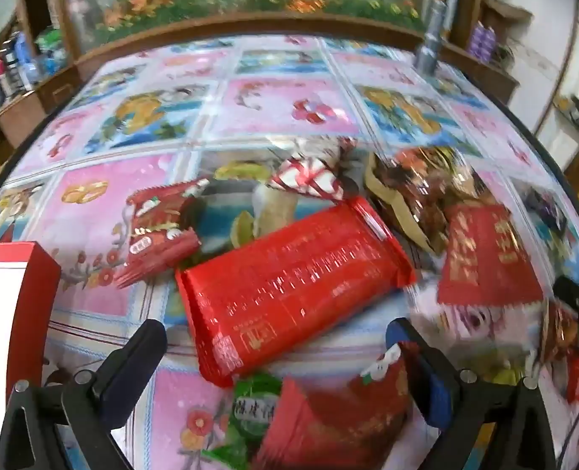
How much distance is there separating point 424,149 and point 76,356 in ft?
0.759

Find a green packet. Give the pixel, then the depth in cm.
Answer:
[251, 416], 8.6 cm

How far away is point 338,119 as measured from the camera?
0.689 feet

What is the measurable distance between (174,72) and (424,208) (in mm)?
348

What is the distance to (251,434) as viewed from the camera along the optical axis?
8.1 centimetres

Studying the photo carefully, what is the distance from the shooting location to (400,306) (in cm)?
12.0

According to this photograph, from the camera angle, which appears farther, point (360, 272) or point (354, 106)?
point (354, 106)

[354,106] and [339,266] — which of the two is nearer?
[339,266]

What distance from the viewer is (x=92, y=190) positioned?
156mm

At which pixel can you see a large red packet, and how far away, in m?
(289, 290), 0.107 m

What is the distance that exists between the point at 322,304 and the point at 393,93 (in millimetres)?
278

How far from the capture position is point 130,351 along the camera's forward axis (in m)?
0.072

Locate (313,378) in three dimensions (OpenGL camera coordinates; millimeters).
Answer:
(11, -62, -100)

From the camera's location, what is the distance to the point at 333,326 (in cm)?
11.3

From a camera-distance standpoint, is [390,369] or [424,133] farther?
[424,133]

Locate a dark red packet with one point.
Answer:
(331, 429)

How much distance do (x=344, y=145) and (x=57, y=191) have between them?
0.235 meters

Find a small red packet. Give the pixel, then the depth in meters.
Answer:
(158, 230), 0.112 meters

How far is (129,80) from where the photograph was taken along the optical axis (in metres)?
0.282

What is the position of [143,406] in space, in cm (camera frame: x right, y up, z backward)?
(-6.5, -7.7, -8.4)

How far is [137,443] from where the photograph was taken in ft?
0.239
